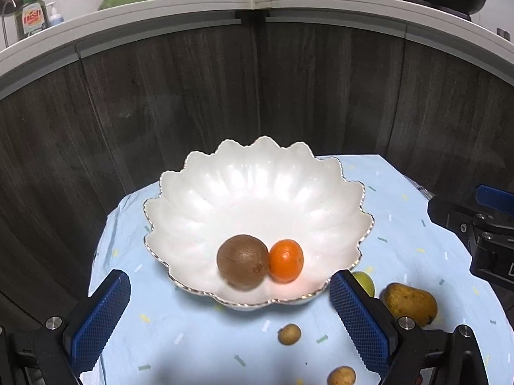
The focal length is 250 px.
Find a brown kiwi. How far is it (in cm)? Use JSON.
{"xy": [242, 260], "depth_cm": 23.8}
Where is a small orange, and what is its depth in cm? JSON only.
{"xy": [285, 260], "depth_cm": 24.8}
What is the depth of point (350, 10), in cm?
32.2
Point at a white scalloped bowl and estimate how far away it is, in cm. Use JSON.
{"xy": [257, 190], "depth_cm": 39.0}
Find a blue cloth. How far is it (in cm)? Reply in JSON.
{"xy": [201, 354], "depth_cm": 21.9}
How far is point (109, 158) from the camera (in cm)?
43.8
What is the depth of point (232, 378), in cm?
19.8
